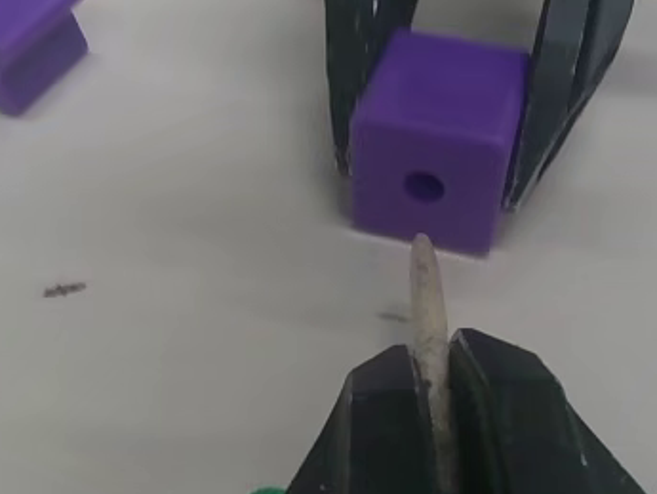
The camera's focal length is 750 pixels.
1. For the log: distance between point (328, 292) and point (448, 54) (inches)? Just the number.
2.0
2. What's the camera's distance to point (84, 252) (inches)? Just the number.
5.8
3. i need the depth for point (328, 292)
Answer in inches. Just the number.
5.5
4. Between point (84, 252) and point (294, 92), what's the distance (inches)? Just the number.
2.5
